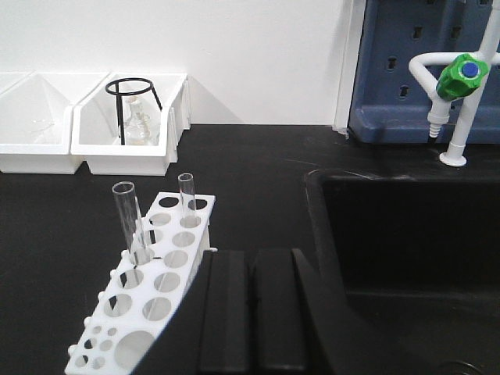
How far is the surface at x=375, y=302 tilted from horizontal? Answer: 12 degrees
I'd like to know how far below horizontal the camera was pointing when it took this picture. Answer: 35 degrees
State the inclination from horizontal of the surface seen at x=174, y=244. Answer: 4 degrees
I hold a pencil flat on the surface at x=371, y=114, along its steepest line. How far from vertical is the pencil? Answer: 84 degrees
